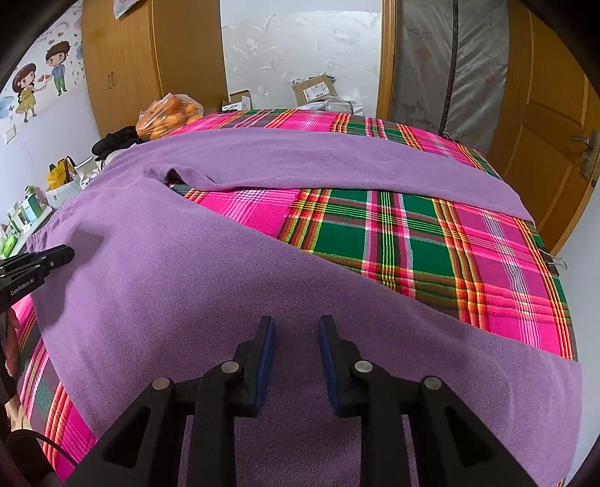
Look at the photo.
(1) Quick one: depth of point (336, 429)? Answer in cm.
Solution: 9.0 centimetres.
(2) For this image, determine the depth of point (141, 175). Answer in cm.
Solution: 22.8 centimetres.
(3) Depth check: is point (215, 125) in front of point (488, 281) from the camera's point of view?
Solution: Nope.
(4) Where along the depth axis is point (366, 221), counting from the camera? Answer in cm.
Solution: 19.2 centimetres.
